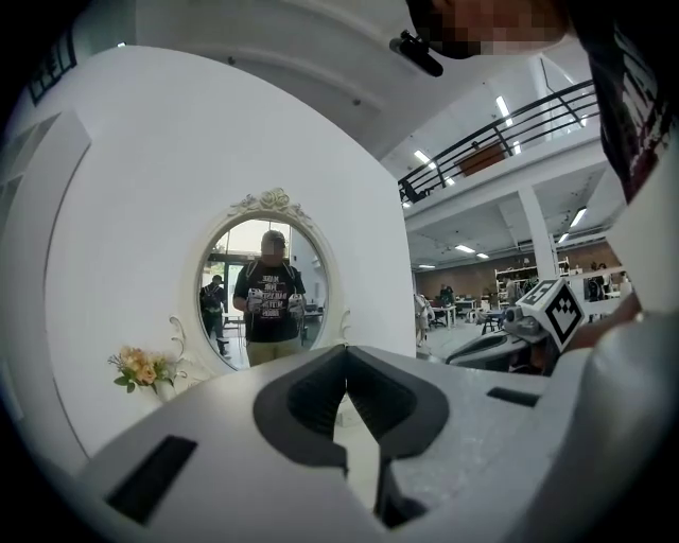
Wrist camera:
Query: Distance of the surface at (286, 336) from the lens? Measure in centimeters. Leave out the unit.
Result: 52.7
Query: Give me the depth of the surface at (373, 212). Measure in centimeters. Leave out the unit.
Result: 81.9
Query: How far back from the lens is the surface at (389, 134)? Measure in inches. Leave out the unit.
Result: 134.5
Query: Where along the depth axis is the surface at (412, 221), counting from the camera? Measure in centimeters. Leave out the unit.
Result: 317.5
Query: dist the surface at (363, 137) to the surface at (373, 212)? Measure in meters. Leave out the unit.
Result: 4.580
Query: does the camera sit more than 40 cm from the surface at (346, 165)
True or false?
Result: true
